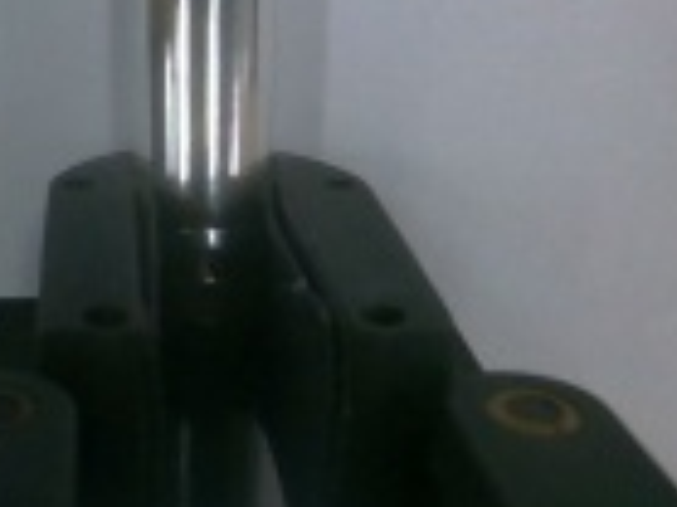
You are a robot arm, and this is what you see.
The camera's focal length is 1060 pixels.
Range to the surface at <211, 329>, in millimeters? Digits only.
89
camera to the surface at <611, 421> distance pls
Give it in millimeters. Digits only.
70
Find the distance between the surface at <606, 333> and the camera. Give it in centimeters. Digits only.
11.9
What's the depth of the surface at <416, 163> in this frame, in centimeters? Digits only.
11.2
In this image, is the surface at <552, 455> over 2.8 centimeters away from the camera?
Yes.
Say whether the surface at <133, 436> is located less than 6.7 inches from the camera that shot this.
Yes.
